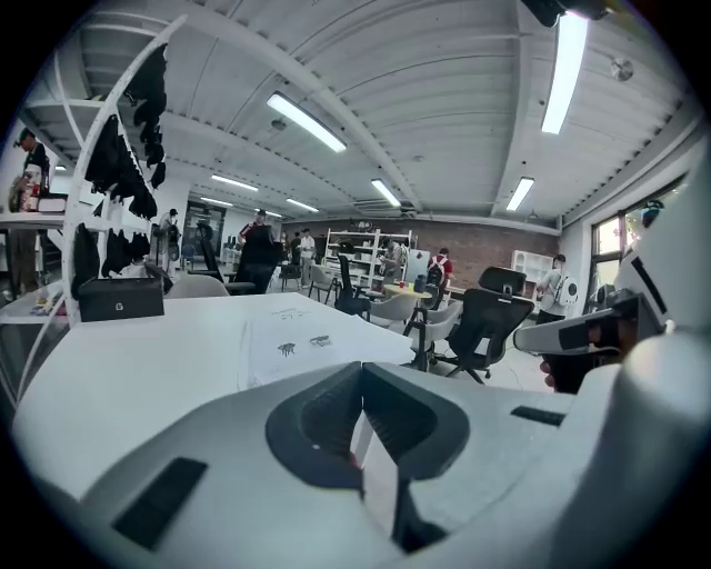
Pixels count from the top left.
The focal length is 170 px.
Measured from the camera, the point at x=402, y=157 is 2395 mm away.
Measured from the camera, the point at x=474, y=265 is 3778 mm away.
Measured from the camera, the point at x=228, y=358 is 233 mm away.
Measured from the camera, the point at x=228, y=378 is 192 mm away.
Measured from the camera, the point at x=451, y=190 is 3085 mm away.
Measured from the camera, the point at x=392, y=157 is 2457 mm away.
